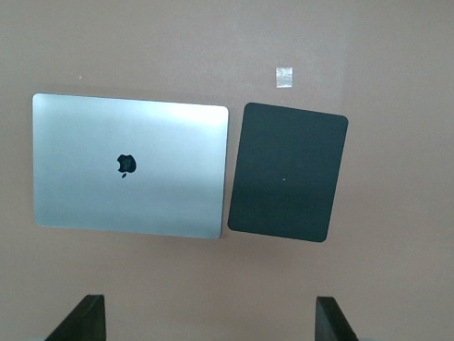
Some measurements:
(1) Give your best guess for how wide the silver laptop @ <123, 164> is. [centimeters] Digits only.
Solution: 20.7
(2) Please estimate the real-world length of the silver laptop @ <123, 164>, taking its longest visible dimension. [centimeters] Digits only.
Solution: 30.2
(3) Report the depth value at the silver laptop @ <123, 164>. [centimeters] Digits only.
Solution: 55.7
